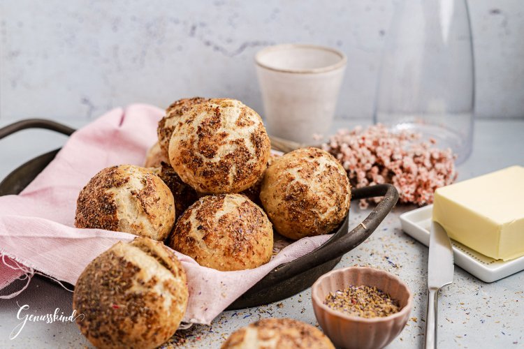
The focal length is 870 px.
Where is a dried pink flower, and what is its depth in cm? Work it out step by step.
Position in the image: (393, 162)
Edges: (323, 144), (455, 179)
Size in the image = √((455 − 323)² + (179 − 144)²) = 137 px
Actual size ≈ 12.2 cm
Depth = focal length × actual size ÷ size in the image = 870 × 12.2 ÷ 137 = 77.5 cm
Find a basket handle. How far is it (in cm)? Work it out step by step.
Position in the image: (346, 239)
Edges: (260, 286), (397, 192)
Size in the image = √((397 − 260)² + (286 − 192)²) = 166 px
Actual size ≈ 11.3 cm
Depth = focal length × actual size ÷ size in the image = 870 × 11.3 ÷ 166 = 59.2 cm
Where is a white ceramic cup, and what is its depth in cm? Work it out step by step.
Position in the image: (300, 88)
Edges: (297, 141), (302, 45)
Size in the image = √((302 − 297)² + (141 − 45)²) = 96 px
Actual size ≈ 9.8 cm
Depth = focal length × actual size ÷ size in the image = 870 × 9.8 ÷ 96 = 88.8 cm
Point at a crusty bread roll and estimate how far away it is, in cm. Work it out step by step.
Position in the image: (224, 233)
Edges: (175, 227), (272, 238)
Size in the image = √((272 − 175)² + (238 − 227)²) = 98 px
Actual size ≈ 6.8 cm
Depth = focal length × actual size ÷ size in the image = 870 × 6.8 ÷ 98 = 60.4 cm
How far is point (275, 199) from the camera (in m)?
0.641
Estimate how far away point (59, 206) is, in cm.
72.9
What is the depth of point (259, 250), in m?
0.605
